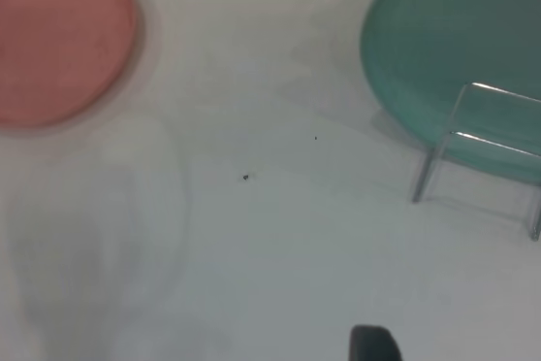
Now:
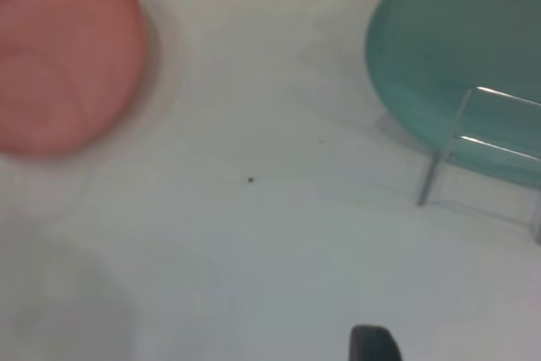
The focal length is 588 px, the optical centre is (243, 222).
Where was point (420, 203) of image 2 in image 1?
[415, 200]
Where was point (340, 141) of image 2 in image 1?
[335, 137]
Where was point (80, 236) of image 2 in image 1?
[74, 234]
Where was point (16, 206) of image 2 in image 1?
[9, 203]
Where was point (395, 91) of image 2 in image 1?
[390, 87]
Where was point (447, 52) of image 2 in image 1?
[442, 48]
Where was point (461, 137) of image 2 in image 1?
[457, 133]
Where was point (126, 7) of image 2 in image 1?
[119, 2]
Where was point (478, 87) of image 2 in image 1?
[474, 83]
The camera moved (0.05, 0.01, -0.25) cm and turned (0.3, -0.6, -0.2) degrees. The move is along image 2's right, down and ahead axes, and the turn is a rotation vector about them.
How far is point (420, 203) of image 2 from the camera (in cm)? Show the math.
In image 1: (415, 200)
Lens distortion: small
Corrected for the turn = (415, 200) rotated by (-0.3, 0.6, 0.2) degrees = (422, 204)
Parallax in x = 422 - 420 = 2 px, too small to triangulate
Depth: about 44.8 cm
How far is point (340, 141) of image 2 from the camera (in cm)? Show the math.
In image 1: (335, 137)
Lens distortion: small
Corrected for the turn = (335, 137) rotated by (-0.3, 0.6, 0.2) degrees = (342, 140)
Parallax in x = 342 - 340 = 2 px, too small to triangulate
Depth: about 48.3 cm
